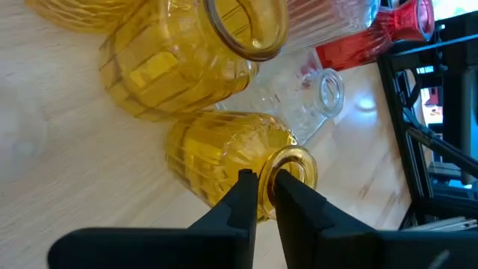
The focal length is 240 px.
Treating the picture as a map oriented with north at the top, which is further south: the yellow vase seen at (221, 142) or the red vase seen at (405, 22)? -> The yellow vase
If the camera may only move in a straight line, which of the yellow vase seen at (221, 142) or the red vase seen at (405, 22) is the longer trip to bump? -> The red vase
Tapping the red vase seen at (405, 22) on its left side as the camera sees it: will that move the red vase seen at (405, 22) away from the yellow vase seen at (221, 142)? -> Yes
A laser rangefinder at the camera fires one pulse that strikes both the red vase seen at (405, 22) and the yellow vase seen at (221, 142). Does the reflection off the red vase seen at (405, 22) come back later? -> Yes
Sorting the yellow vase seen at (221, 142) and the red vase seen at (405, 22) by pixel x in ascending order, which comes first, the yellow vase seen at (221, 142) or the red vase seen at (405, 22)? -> The yellow vase
